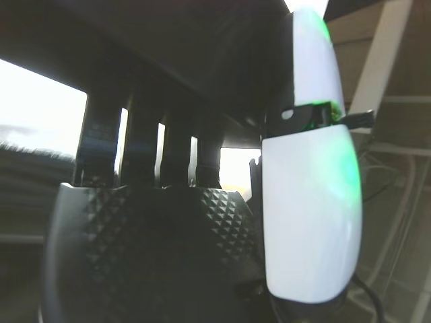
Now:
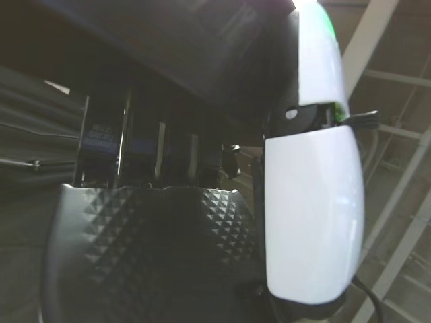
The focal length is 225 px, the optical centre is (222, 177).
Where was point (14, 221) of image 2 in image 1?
[35, 295]
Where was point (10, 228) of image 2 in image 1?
[31, 303]
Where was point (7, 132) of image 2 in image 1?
[35, 208]
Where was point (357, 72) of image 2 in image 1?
[376, 100]
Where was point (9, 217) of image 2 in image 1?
[31, 291]
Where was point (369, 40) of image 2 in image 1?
[381, 68]
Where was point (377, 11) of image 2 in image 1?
[384, 41]
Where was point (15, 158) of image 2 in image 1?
[40, 232]
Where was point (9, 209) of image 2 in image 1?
[32, 283]
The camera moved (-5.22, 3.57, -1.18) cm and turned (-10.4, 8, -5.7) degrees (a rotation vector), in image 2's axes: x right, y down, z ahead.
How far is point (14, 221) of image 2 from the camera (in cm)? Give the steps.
In image 1: (35, 295)
Lens distortion: too large to triangulate
Estimated depth ≈ 44.4 cm
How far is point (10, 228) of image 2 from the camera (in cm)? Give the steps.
In image 1: (31, 303)
Lens distortion: too large to triangulate
Estimated depth ≈ 43.2 cm
